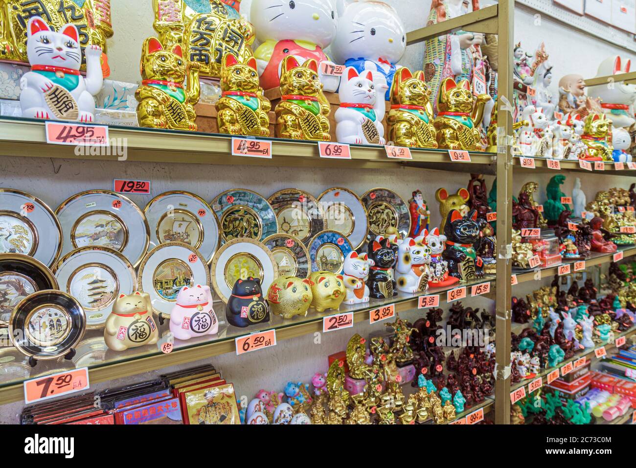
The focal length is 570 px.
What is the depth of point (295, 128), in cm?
114.2
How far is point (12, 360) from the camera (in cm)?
92.6
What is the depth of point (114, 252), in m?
1.097
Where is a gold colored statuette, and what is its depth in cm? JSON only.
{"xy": [167, 88], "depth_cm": 99.9}
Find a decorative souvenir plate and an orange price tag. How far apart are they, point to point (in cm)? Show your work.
Decorative souvenir plate: pixel (103, 223), depth ≈ 113.3 cm
Orange price tag: pixel (56, 385), depth ≈ 85.9 cm
Offset in the image plane ≈ 25.2 cm
Depth offset = 113.3 - 85.9 = 27.4 cm
Total distance = √(offset in the image plane² + depth offset²) = √(25.2² + 27.4²) = 37.2 cm
